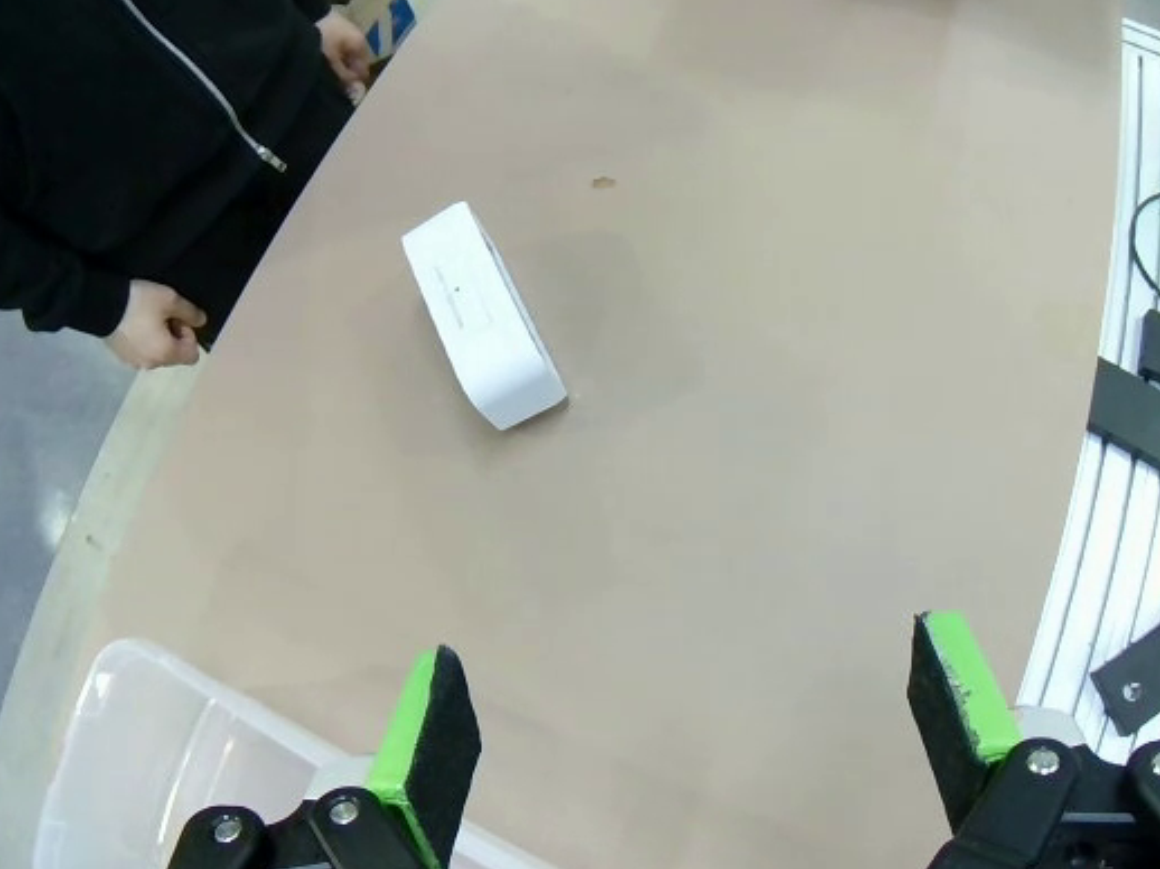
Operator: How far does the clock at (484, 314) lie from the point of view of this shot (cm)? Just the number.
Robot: 45.3
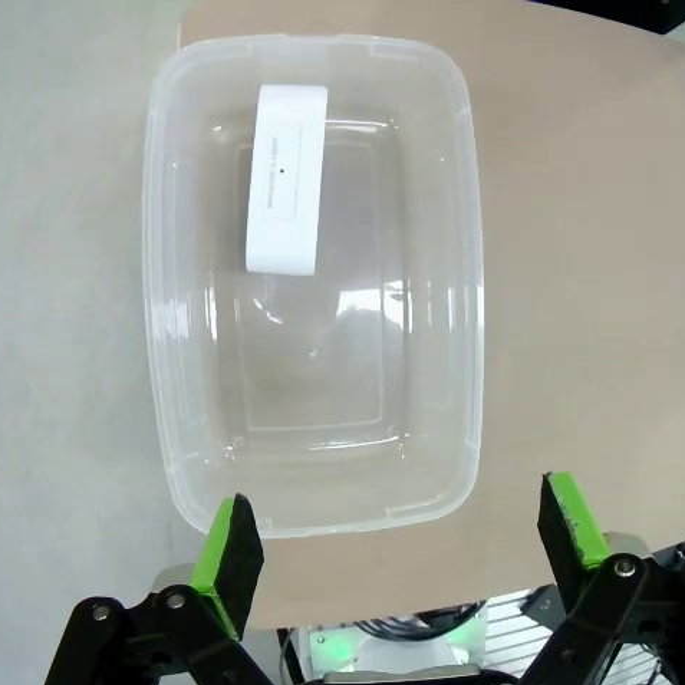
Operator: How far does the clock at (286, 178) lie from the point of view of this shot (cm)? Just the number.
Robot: 32.7
